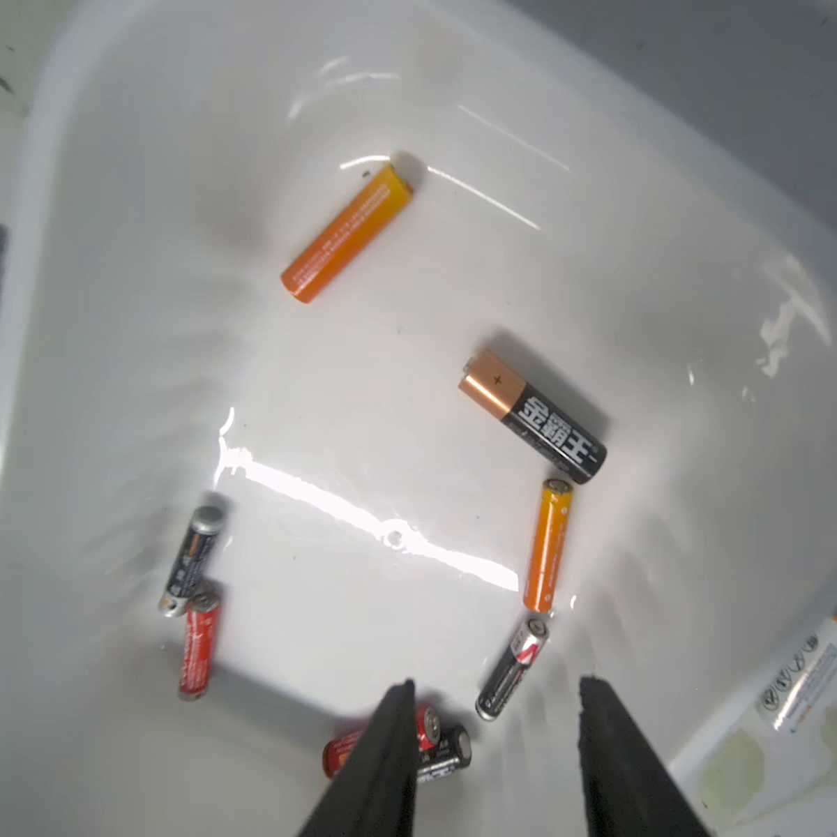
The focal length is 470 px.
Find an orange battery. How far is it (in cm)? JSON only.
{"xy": [389, 193], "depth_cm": 12.7}
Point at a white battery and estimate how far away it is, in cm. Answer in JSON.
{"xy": [789, 699], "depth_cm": 17.2}
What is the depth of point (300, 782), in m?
0.181
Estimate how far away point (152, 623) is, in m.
0.175
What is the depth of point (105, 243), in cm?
9.4
